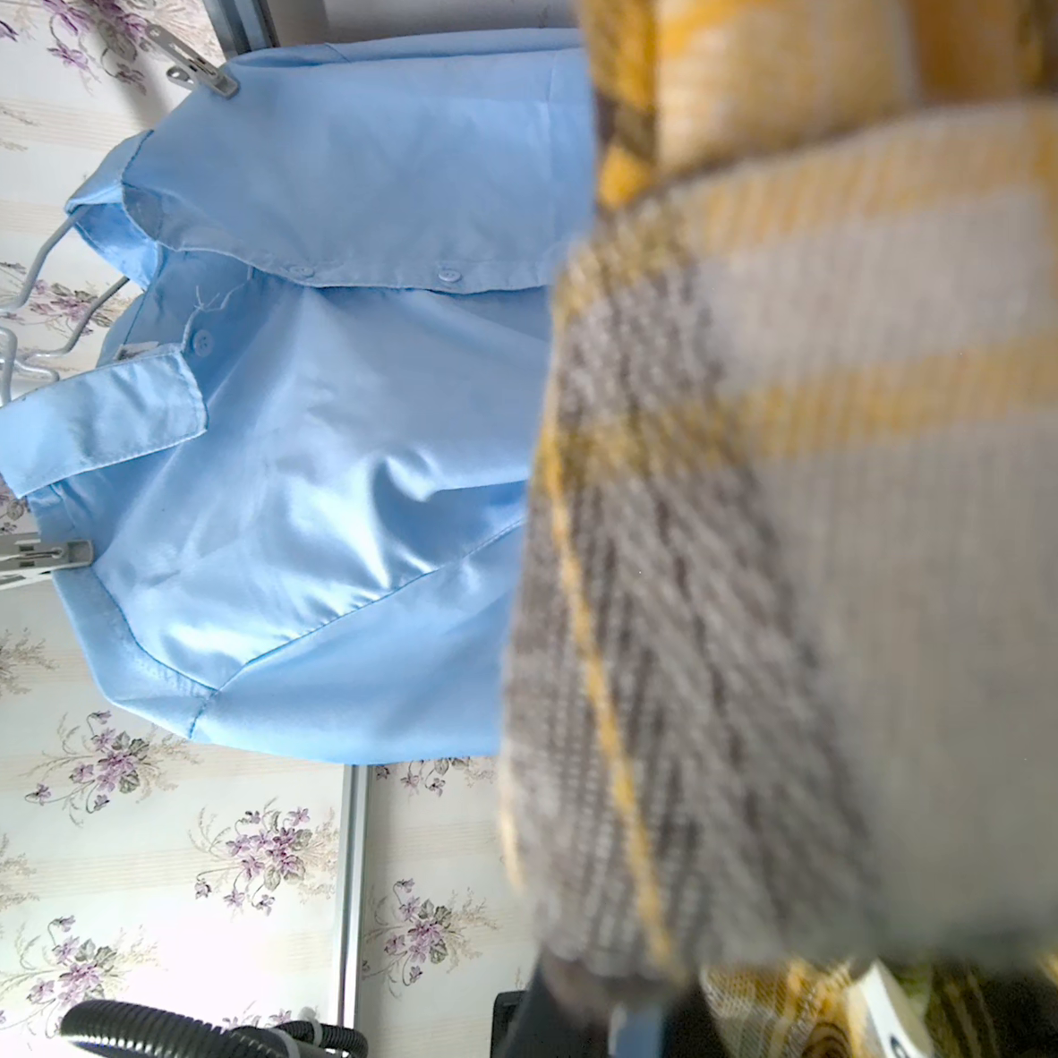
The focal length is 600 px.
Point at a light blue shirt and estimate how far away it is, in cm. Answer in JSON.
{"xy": [285, 459], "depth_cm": 30.2}
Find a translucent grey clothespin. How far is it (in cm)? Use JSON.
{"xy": [190, 71], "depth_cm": 38.2}
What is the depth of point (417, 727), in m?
0.312
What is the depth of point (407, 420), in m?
0.291
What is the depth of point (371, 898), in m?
0.779
